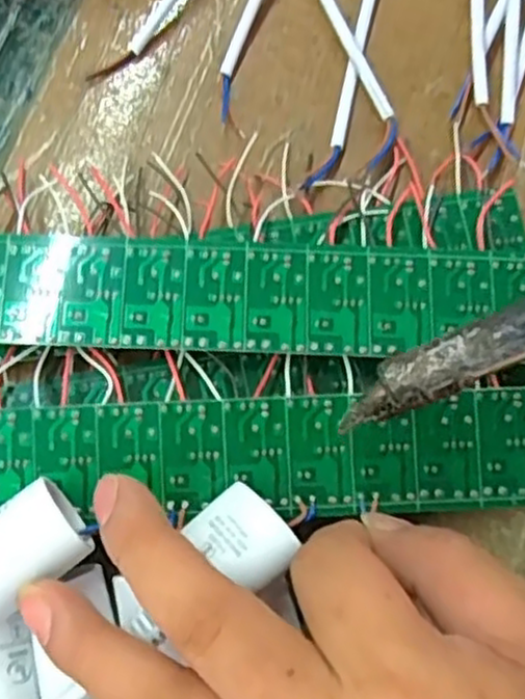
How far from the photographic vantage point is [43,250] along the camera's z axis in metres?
0.256

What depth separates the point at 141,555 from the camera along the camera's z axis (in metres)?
0.196

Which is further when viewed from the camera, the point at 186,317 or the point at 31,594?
the point at 186,317

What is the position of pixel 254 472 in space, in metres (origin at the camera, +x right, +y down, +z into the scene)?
(-0.003, 0.040, 0.250)

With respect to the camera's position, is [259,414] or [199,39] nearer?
[259,414]

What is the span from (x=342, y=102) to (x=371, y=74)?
0.015 m

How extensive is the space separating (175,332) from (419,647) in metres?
0.121

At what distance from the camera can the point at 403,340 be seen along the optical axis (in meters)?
0.257

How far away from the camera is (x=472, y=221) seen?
0.285 meters

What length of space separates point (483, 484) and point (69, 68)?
225 mm

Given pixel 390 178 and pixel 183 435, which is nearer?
pixel 183 435

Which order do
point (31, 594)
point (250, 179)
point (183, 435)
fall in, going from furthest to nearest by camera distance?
1. point (250, 179)
2. point (183, 435)
3. point (31, 594)

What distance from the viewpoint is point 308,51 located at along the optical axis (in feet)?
1.044

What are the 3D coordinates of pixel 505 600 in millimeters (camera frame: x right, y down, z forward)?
(62, 65, 206)

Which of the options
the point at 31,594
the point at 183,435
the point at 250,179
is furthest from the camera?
the point at 250,179

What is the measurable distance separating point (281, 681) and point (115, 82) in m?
0.235

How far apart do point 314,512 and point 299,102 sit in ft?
0.541

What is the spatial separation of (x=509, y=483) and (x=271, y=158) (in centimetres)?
14.8

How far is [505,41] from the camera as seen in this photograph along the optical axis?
12.34 inches

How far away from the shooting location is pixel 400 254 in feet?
0.865

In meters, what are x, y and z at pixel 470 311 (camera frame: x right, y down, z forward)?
(0.068, -0.013, 0.262)

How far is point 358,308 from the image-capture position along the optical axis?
0.258m

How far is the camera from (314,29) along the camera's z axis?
320 mm
